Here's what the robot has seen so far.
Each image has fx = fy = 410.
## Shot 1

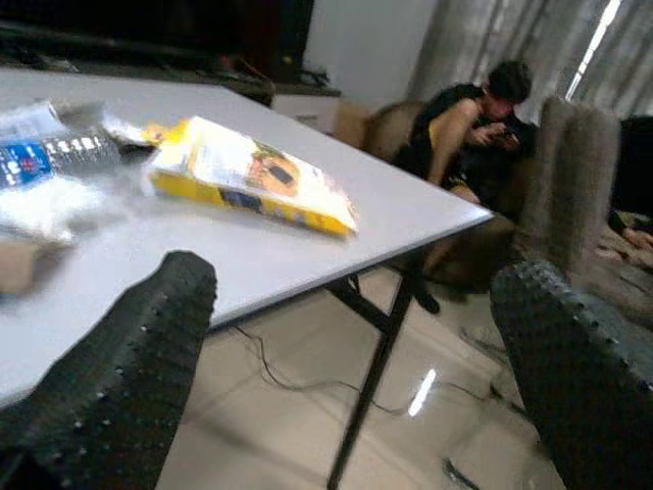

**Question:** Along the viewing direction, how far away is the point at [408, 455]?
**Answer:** ~40.2 inches

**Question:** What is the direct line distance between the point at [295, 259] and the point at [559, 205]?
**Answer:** ~25.4 inches

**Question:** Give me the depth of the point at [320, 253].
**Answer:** ~15.1 inches

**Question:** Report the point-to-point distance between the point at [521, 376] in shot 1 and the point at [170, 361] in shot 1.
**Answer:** ~2.8 inches

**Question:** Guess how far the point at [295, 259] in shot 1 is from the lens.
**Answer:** ~14.2 inches

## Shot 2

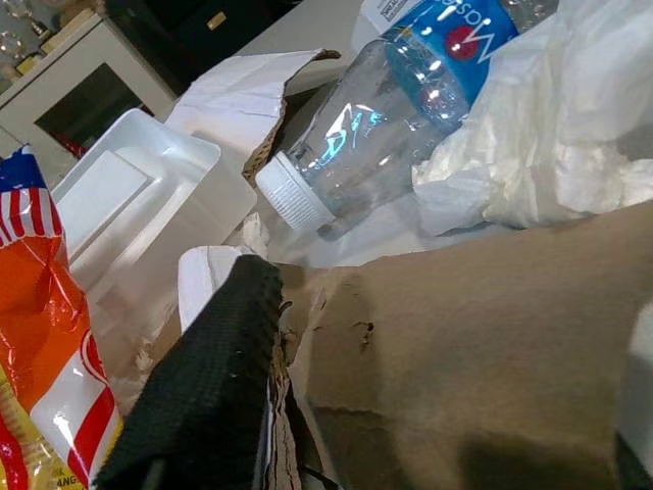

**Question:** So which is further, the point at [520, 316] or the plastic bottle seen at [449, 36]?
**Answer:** the plastic bottle seen at [449, 36]

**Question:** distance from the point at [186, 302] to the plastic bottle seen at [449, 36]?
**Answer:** ~4.5 inches

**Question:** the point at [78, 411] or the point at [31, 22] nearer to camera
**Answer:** the point at [78, 411]

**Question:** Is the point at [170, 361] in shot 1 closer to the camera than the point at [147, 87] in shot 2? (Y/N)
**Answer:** Y

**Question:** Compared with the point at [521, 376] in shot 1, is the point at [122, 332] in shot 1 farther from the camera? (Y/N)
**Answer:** N

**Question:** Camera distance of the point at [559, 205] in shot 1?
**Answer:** ~31.1 inches

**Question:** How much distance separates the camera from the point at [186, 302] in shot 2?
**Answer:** ~5.0 inches

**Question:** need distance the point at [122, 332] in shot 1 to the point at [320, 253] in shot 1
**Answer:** ~12.6 inches

